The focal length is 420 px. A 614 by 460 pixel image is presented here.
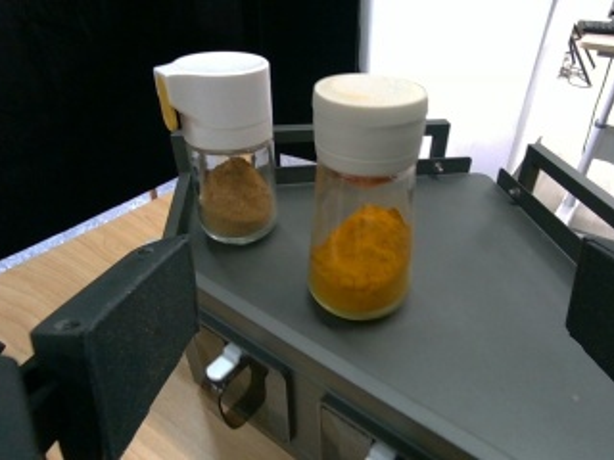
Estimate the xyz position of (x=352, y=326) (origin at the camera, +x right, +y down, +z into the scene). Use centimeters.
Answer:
(2.6, 5.5, 23.6)

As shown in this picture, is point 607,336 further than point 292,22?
No

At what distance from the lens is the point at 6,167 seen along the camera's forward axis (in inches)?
44.11

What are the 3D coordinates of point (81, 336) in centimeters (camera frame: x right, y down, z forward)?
(-3.1, 1.5, 6.1)

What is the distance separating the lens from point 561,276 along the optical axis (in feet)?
0.881

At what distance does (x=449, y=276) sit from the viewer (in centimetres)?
26.8

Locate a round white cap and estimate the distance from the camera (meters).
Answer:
(369, 127), 0.188 meters

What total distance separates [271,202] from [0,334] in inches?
10.29

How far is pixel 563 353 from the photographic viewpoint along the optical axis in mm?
212

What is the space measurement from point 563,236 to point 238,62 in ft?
0.864

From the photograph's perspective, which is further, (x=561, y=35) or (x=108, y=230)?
(x=561, y=35)

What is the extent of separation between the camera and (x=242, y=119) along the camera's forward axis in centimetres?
26.6

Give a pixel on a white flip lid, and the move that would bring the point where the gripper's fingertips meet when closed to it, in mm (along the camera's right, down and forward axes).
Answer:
(227, 102), offset (-66, -83, 146)

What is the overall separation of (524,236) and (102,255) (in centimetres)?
41.7

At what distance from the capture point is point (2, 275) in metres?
0.442

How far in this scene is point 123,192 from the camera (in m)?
1.397

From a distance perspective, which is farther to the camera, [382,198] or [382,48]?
[382,48]

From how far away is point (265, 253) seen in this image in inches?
11.76

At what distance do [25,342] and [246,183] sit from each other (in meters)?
0.240
